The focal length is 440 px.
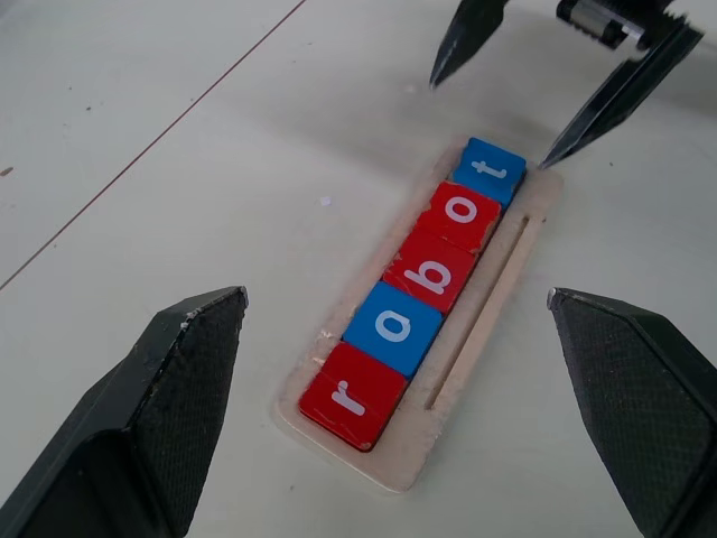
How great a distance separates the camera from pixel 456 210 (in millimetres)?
207

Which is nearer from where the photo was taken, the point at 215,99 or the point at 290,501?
the point at 290,501

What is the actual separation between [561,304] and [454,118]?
0.538 ft

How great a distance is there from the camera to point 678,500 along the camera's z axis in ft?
0.21

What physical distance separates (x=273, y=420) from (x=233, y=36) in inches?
8.74

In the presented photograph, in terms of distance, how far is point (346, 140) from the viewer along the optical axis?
8.93 inches

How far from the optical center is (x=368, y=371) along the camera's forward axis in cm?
17.3

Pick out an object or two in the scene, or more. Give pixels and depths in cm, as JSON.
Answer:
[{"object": "wooden tray", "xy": [484, 333], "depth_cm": 18.3}]

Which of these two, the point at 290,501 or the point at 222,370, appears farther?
the point at 290,501

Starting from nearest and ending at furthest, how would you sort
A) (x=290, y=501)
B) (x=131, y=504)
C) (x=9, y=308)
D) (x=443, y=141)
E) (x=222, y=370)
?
(x=131, y=504) < (x=222, y=370) < (x=290, y=501) < (x=9, y=308) < (x=443, y=141)

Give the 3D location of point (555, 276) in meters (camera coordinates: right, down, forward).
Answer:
(0.088, 0.002, 0.198)

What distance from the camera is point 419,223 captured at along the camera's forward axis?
0.668 ft

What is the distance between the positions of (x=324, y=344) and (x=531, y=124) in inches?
6.32

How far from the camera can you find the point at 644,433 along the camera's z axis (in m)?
0.07

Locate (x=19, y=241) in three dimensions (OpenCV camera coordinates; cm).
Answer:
(-15.5, -1.4, 19.9)

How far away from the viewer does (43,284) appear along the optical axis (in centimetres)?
19.1

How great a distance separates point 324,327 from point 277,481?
2.35 inches

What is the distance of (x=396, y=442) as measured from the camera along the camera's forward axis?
16.4 cm
